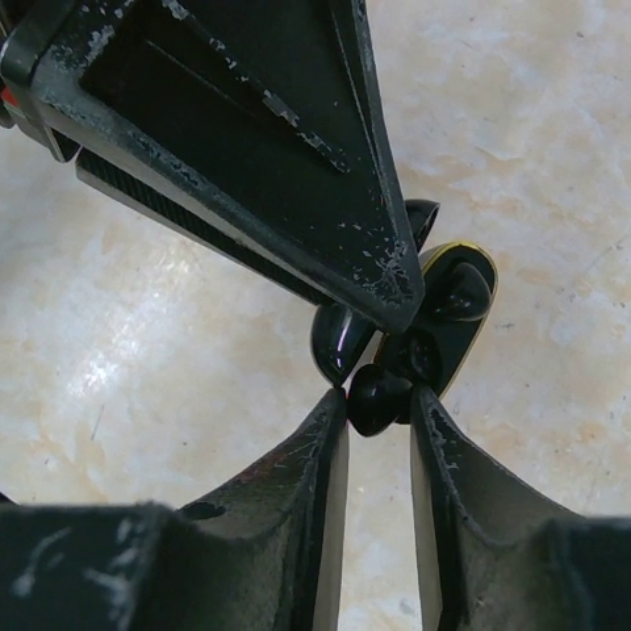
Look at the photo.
Operator: Determine how far the end effector tips are from the glossy black earbud at (377,401).
Robot: Approx. 1.0 centimetres.
